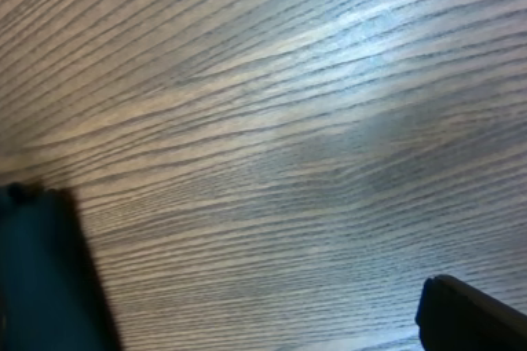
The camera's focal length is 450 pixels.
required lateral move for the dark fabric at <11, 233>: left
